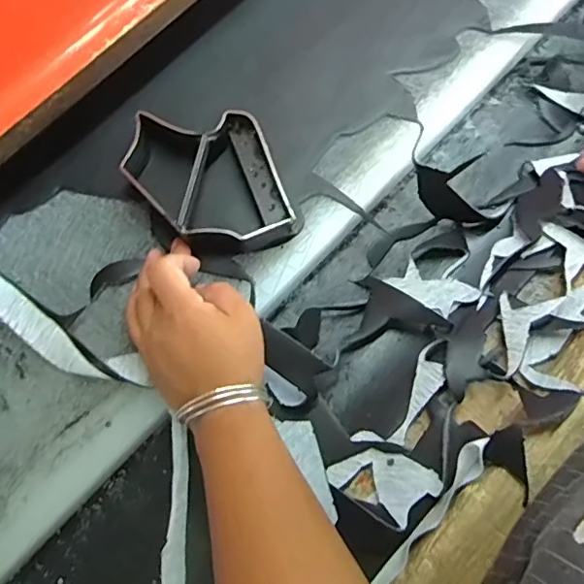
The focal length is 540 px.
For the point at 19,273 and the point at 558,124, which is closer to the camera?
the point at 19,273

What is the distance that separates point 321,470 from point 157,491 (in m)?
0.13

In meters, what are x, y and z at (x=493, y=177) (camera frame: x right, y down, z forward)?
(0.182, -0.104, 0.487)

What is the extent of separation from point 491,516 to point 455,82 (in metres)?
0.36

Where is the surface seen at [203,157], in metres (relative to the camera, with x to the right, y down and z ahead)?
(-0.071, -0.107, 0.429)

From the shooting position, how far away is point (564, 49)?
51.2cm

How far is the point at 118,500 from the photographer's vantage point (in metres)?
0.42

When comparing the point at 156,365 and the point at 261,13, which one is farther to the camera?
the point at 261,13

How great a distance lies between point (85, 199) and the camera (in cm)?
45.2

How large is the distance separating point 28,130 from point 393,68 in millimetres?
304

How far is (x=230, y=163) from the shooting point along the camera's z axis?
0.44 meters

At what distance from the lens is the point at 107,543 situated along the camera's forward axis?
0.41 m

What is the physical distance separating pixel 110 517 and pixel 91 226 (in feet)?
0.76

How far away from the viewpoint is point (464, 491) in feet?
1.22

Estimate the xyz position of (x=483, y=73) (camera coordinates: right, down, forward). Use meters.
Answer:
(0.172, -0.196, 0.483)

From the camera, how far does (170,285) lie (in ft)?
1.21

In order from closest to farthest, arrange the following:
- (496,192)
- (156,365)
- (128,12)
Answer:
1. (156,365)
2. (128,12)
3. (496,192)

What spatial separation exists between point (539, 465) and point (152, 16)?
1.436 feet

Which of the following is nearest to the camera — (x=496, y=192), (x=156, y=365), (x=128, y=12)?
(x=156, y=365)

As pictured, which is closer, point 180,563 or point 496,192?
point 180,563

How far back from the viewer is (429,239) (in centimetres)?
46.9

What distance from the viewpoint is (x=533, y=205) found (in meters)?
0.46

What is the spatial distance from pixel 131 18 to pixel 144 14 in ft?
0.03
